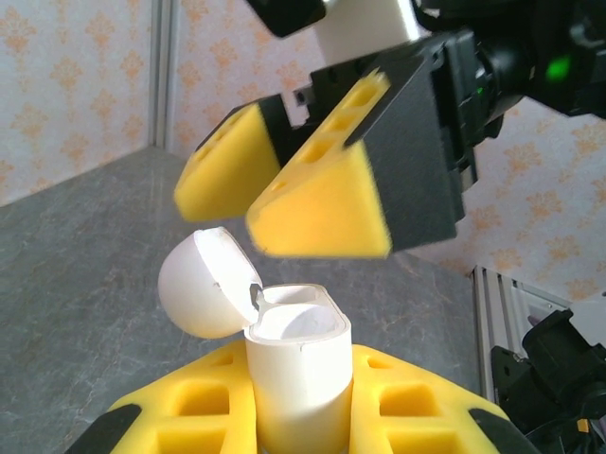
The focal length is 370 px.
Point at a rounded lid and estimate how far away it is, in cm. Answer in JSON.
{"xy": [206, 278], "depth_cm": 6.6}
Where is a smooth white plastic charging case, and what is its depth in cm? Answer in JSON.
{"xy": [297, 333], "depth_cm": 7.3}
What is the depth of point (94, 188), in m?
0.623
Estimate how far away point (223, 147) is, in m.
0.169
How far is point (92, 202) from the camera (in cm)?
59.1
